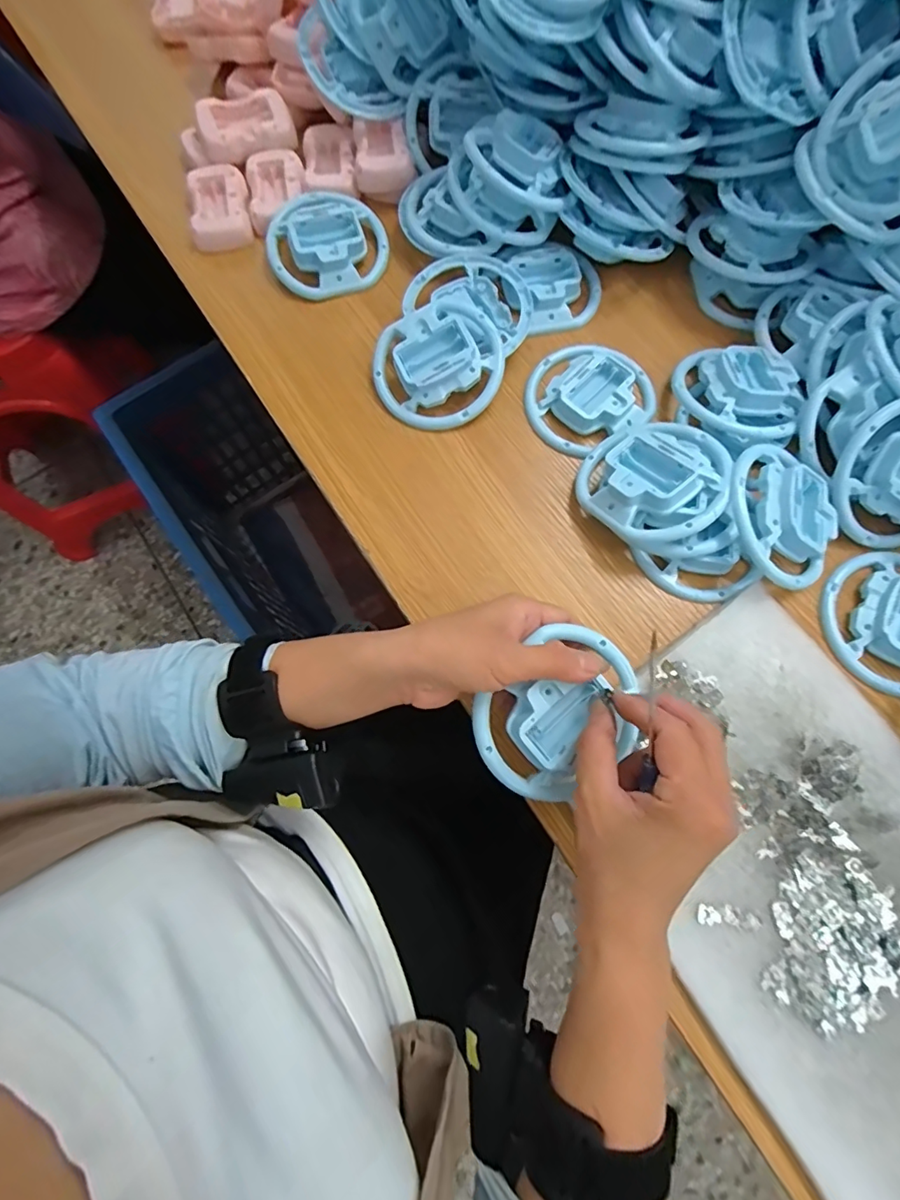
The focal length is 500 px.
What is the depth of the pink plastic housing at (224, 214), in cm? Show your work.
Opposite edges: (220, 165), (220, 252)
Actual size ≈ 8.0 cm
Size in pixels = 252 - 165 = 87 px
Distance from the camera = focal length × actual size / size in pixels = 500 × 8.0 / 87 = 46.0 cm
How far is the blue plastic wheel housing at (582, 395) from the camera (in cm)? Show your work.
Opposite edges: (531, 427), (640, 366)
Actual size ≈ 10.0 cm
Size in pixels = √((640 - 531)² + (427 - 366)²) = 125 px
Distance from the camera = focal length × actual size / size in pixels = 500 × 10.0 / 125 = 40.0 cm
